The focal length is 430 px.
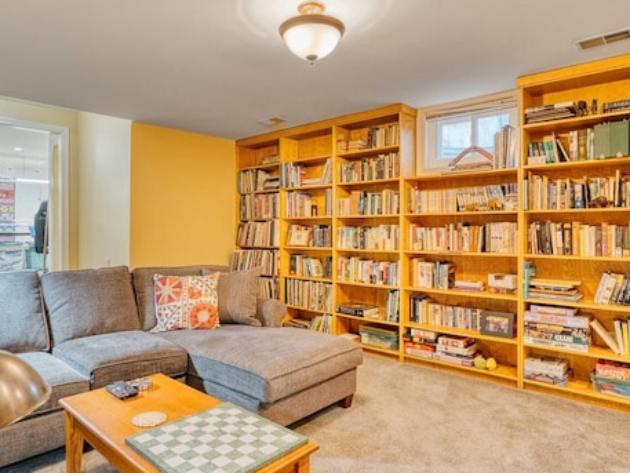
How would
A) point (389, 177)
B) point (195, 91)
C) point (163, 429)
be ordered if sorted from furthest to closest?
point (389, 177), point (195, 91), point (163, 429)

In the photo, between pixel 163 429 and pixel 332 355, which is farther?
pixel 332 355

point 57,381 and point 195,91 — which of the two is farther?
point 195,91

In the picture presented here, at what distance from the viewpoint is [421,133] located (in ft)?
13.0

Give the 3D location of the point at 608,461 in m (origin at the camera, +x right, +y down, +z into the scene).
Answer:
(1.47, 1.13, 2.28)

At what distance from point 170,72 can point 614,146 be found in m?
2.99

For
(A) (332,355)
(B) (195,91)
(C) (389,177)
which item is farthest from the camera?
(C) (389,177)

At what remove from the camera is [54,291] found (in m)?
2.79

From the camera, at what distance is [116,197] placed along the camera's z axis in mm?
4161

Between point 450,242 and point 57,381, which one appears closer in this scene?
point 57,381

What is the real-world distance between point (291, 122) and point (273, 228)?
1186 mm

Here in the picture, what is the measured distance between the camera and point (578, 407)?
2.95 metres

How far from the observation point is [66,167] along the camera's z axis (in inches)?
173

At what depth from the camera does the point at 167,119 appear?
4.00 m

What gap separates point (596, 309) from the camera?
309cm

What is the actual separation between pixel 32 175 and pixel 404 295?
5562mm

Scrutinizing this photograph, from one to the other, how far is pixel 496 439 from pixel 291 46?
2.41 m

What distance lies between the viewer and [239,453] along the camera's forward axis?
4.73 ft

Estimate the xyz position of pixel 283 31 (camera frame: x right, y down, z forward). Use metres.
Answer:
(-0.16, -1.04, 2.11)

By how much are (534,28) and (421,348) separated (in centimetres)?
251

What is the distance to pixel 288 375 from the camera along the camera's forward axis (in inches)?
93.7

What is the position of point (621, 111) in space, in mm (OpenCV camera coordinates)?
(1976, -818, 2873)

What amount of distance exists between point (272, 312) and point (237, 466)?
6.77 feet
